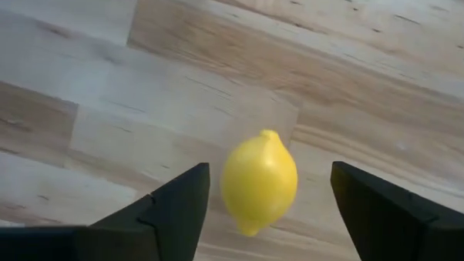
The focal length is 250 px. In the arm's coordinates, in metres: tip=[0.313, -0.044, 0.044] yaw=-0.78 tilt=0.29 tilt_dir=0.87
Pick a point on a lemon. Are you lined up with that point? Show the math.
Lemon: pixel (258, 182)
Going straight down, the gripper lands at: (273, 160)
Gap right in the image ≈ -0.007 m
Gap up in the image ≈ -0.011 m
Image right, in the arm's axes = (cos(yaw), sin(yaw)) = (cos(-0.78), sin(-0.78)) = (0.711, -0.703)
Image up, in the arm's axes = (-sin(yaw), cos(yaw)) = (0.703, 0.711)
Move = gap right × image right + gap up × image up = -0.007 × (0.711, -0.703) + (-0.011) × (0.703, 0.711) = (-0.013, -0.003) m
Target = tip + move = (0.313, -0.044) + (-0.013, -0.003) = (0.300, -0.047) m
Distance to move = √((-0.013)² + (-0.003)²) = 0.013 m
Lined up (within 0.02 m)? 0.013 < 0.02, so yes
